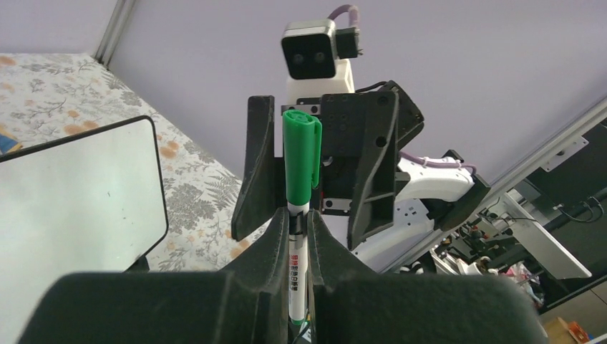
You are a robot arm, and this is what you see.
Point (436, 166) — depth?
Options: 0.265 meters | 0.152 meters | 0.462 meters
=> 0.462 meters
From this vantage point, how far off is point (202, 72)?
Options: 1.547 meters | 0.832 meters | 0.447 meters
=> 0.832 meters
How far back from the lens is point (14, 100)?
Options: 0.062 meters | 0.561 meters | 0.269 meters | 0.129 meters
=> 0.561 meters
Can you tell if point (506, 63) is more than 0.4 meters away from the camera?
Options: Yes | No
=> Yes
Work out how far point (451, 216) is from the camera's viewpoint.
Options: 1.712 meters | 0.948 meters | 0.525 meters | 0.291 meters
=> 0.525 meters
Quick one: depth of point (298, 195)?
Options: 0.060 meters | 0.028 meters | 0.132 meters | 0.287 meters
=> 0.132 meters
Would you say point (58, 198) lies more than 0.6 meters from where the camera is?
Options: No | Yes
=> No
Compute the norm of the vector from point (14, 100) to point (436, 166).
Options: 0.506 meters | 0.750 meters
=> 0.750 meters
